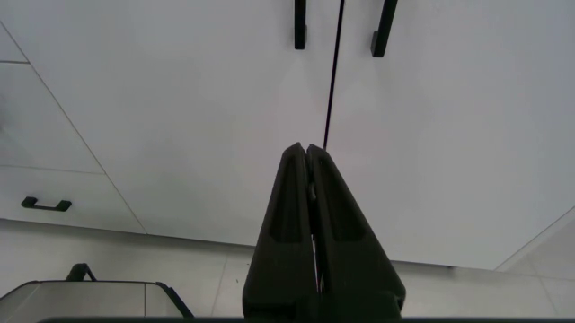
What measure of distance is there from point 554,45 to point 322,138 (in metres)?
0.248

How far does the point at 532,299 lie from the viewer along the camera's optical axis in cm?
68.5

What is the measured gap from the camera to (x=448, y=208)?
485 millimetres

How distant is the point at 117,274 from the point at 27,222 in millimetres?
331

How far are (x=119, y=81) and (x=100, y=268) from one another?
1.888ft

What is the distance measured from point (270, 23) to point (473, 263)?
2.119 ft

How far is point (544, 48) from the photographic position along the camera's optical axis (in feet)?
0.900

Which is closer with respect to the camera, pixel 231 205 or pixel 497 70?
pixel 497 70

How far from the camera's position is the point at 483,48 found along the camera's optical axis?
0.278 m

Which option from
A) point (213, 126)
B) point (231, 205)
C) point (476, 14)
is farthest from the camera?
point (231, 205)

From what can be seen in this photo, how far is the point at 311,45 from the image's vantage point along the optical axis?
11.70 inches

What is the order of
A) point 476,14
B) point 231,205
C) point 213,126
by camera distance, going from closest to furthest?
point 476,14
point 213,126
point 231,205

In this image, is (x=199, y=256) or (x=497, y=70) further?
(x=199, y=256)

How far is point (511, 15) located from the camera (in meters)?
0.254

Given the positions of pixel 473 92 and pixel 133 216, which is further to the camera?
pixel 133 216

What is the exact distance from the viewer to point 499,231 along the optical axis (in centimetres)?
52.1

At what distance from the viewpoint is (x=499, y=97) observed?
318 millimetres

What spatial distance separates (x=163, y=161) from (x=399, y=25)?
0.386 m

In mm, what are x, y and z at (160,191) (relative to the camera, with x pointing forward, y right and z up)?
(544, -236, -56)

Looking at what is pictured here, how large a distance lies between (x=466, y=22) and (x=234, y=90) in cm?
24.4

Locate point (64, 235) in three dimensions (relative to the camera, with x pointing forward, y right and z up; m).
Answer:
(0.768, -0.590, -0.197)

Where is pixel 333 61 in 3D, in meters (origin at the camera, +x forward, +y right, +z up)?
(0.309, 0.049, 0.106)

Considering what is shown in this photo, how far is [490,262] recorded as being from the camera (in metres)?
0.604
